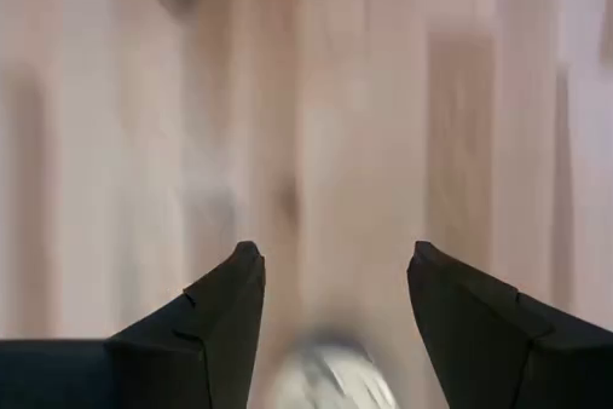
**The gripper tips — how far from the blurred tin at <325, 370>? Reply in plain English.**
From the fingertips, the distance to the blurred tin at <325, 370> comes to 20 cm.

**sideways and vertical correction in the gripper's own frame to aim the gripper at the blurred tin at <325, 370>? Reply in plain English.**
The alignment correction needed for the blurred tin at <325, 370> in the end effector's frame is 1 cm to the right and 16 cm down.

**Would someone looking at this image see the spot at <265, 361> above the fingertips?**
No.

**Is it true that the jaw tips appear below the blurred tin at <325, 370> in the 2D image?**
No.

